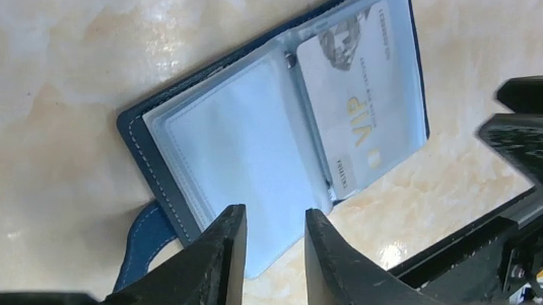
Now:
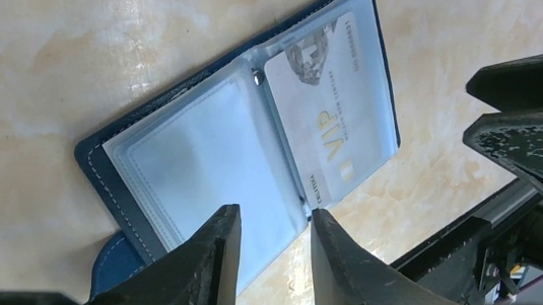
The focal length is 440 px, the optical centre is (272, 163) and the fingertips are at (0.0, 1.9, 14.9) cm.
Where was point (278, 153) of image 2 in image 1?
[306, 135]
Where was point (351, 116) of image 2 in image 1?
[381, 103]
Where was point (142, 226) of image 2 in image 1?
[175, 197]
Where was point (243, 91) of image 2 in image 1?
[275, 72]
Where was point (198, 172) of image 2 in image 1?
[230, 149]
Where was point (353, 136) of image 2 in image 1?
[382, 124]
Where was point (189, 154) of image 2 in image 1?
[222, 130]
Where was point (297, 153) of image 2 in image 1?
[326, 137]
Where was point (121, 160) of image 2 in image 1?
[159, 132]
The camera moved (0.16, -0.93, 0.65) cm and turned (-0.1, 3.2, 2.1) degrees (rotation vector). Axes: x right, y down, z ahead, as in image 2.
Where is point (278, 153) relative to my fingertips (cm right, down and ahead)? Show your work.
Same point in image 1: (306, 135)
Lens distortion: small
Corrected for the turn = (306, 135) rotated by (0.1, -3.2, -2.1) degrees = (280, 134)
Disparity in y = 134 - 153 = -19 px
Pixels from centre = 134 - 163 = -29 px
Depth = (focal length * move down - pixels from centre * move ahead) / disparity = (440 * (-0.93) - (-29) * 0.65) / (-19) = (-409.2 - (-18.85)) / (-19) = -390.35 / (-19) = 20.5 cm
Right of the camera = (x - centre x) * depth / focal length = (278 - 272) * 20.5 / 440 = 0.3 cm
Down from the camera = (y - centre y) * depth / focal length = (153 - 163) * 20.5 / 440 = -0.5 cm
From the fingertips = (right, down, depth) - fingertips = (0.3, -0.5, 20.5) - (0.0, 1.9, 14.9) = (0.3, -2.4, 5.6) cm
Would the fingertips close on that exact spot? no
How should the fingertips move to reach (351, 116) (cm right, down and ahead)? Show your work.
Same point in image 1: (381, 103)
Lens distortion: small
Corrected for the turn = (381, 103) rotated by (0.1, -3.2, -2.1) degrees = (353, 99)
Disparity in y = 99 - 116 = -17 px
Pixels from centre = 99 - 163 = -64 px
Depth = (focal length * move down - pixels from centre * move ahead) / disparity = (440 * (-0.93) - (-64) * 0.65) / (-17) = (-409.2 - (-41.6)) / (-17) = -367.6 / (-17) = 21.6 cm
Right of the camera = (x - centre x) * depth / focal length = (351 - 272) * 21.6 / 440 = 3.9 cm
Down from the camera = (y - centre y) * depth / focal length = (116 - 163) * 21.6 / 440 = -2.3 cm
From the fingertips = (right, down, depth) - fingertips = (3.9, -2.3, 21.6) - (0.0, 1.9, 14.9) = (3.9, -4.2, 6.7) cm
Would the fingertips close on that exact spot? no
